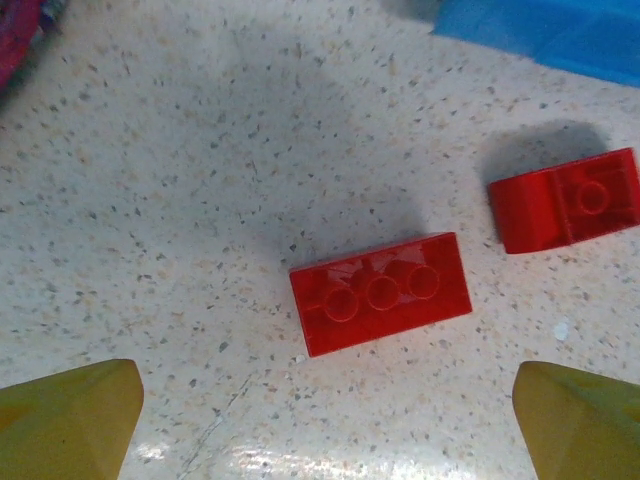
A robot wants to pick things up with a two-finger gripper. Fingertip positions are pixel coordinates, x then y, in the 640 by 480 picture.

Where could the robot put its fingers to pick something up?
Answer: [[356, 221], [388, 350]]

